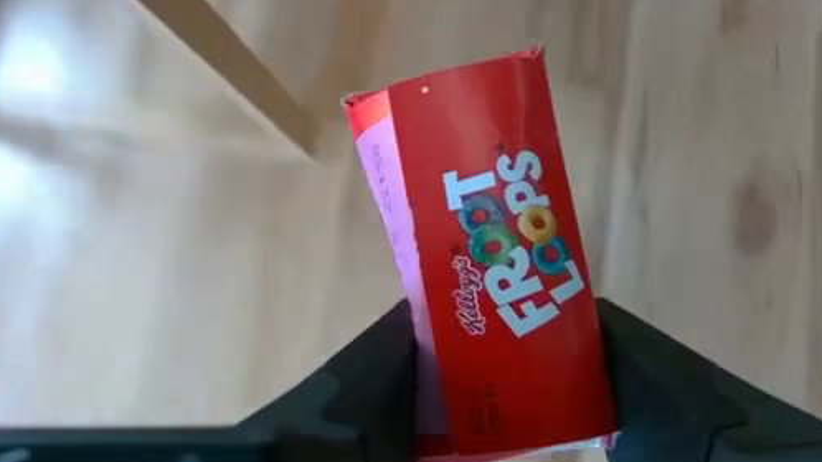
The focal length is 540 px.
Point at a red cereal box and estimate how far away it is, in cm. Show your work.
Location: (453, 129)
Edges: (442, 71), (523, 450)
Size in pixels = √((523 − 442)² + (450 − 71)²) = 388 px
Physical size ≈ 6.3 cm
Depth = focal length × physical size / size in pixels = 540 × 6.3 / 388 = 8.8 cm
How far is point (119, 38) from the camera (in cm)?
31.4
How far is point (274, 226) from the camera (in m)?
0.274
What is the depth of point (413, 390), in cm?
8.4
